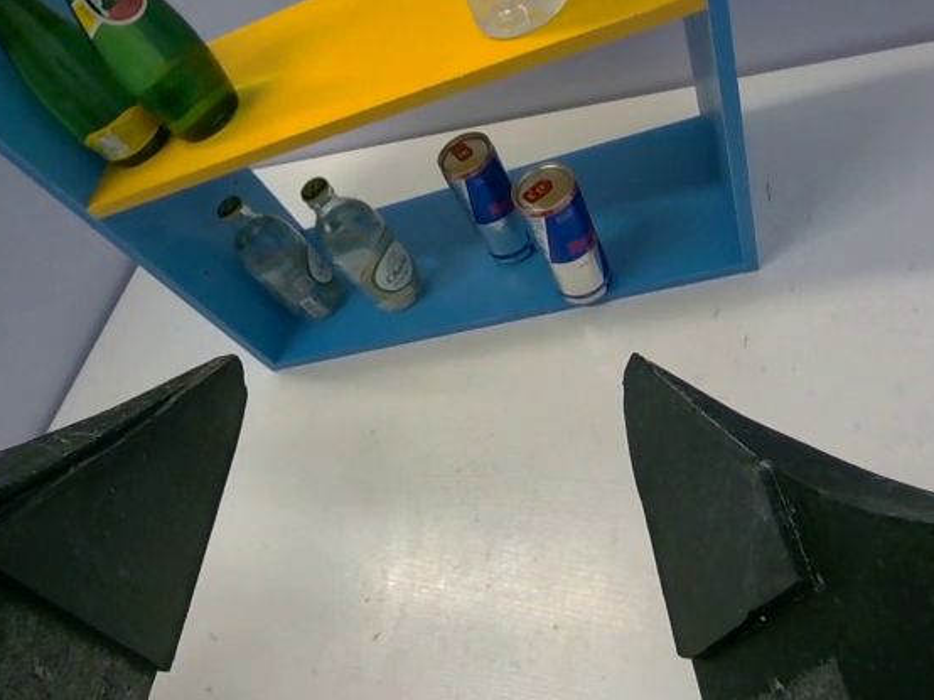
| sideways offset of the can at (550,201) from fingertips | Right 0.078 metres. |
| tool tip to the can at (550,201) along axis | 0.302 metres. |
